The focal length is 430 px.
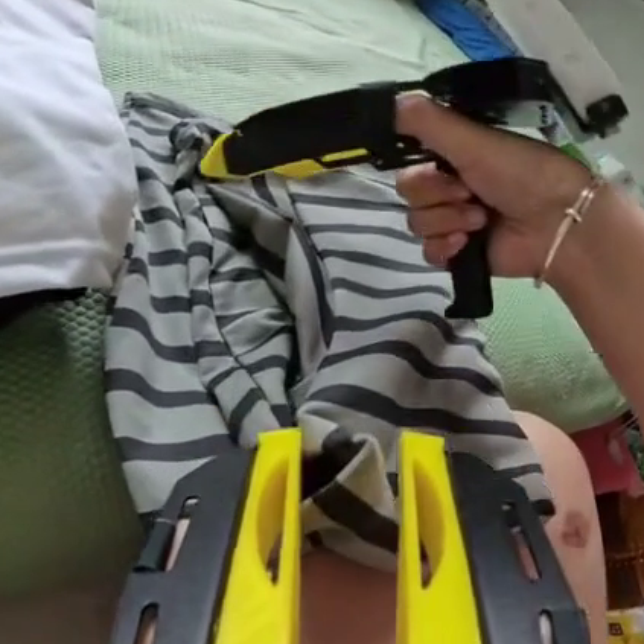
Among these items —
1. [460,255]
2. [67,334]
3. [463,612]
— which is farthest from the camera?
[67,334]

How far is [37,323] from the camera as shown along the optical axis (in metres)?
0.260

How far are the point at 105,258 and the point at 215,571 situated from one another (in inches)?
8.26

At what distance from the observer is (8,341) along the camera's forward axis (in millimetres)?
245

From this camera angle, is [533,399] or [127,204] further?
[533,399]

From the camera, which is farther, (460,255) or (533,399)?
(533,399)

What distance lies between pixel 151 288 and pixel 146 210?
0.081 meters

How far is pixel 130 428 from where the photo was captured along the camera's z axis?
8.59 inches

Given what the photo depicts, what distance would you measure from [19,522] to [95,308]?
0.503 feet

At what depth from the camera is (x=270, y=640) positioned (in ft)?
0.191

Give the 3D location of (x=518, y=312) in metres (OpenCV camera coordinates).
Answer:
(0.253, -0.023, 0.531)

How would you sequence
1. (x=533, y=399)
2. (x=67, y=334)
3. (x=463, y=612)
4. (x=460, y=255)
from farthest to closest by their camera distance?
(x=533, y=399), (x=67, y=334), (x=460, y=255), (x=463, y=612)

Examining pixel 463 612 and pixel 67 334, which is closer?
pixel 463 612

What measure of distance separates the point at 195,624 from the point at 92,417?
9.13 inches

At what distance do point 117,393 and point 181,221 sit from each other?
6.07 inches

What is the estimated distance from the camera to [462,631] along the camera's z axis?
59mm

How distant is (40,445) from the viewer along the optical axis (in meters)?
0.232

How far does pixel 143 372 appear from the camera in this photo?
0.242 m

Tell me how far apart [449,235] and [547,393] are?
418 mm

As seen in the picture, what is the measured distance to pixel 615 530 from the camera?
1069 mm

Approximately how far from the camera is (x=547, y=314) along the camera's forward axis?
584mm

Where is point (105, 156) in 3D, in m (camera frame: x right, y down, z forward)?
(-0.127, -0.107, 0.240)

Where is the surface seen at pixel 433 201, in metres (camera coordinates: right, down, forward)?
(0.053, -0.062, 0.212)
